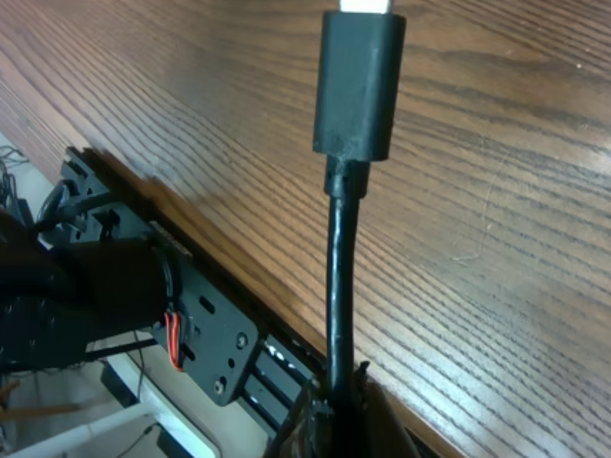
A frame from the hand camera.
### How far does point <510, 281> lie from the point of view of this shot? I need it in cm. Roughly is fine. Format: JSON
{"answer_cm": 22}

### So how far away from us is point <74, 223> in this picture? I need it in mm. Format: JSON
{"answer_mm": 381}

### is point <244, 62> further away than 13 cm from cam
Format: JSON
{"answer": true}

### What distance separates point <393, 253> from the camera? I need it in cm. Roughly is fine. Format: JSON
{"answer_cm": 26}

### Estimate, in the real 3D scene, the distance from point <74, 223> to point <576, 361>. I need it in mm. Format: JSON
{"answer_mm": 359}

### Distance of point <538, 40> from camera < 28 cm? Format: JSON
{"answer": true}

